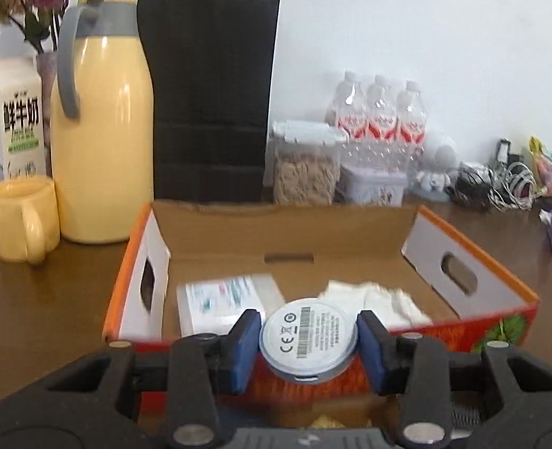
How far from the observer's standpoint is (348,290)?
0.393 meters

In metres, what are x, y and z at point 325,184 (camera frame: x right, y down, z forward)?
(0.079, -0.063, 0.623)

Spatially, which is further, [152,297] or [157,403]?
[152,297]

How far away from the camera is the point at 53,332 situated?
30.4cm

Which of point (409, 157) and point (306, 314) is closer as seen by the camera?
point (306, 314)

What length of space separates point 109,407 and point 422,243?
1.452 feet

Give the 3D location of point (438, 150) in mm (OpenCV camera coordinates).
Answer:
(318, -147, 720)

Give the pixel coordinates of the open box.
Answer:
[471,311]

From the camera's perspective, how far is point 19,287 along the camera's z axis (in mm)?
355

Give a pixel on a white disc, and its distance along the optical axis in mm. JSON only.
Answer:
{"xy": [309, 341], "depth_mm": 140}

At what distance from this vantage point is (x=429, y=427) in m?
0.059

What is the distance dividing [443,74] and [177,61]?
20.81 inches

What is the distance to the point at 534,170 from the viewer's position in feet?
2.599

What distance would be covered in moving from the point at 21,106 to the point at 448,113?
2.589 feet

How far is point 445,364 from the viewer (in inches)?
3.23

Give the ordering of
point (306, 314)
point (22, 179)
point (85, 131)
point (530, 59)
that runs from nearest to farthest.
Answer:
1. point (306, 314)
2. point (85, 131)
3. point (22, 179)
4. point (530, 59)

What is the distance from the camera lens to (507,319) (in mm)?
262

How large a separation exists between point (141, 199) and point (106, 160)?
76mm

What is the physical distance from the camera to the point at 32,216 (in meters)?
0.368

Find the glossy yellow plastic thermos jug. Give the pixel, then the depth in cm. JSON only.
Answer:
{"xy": [102, 134], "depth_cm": 41.8}
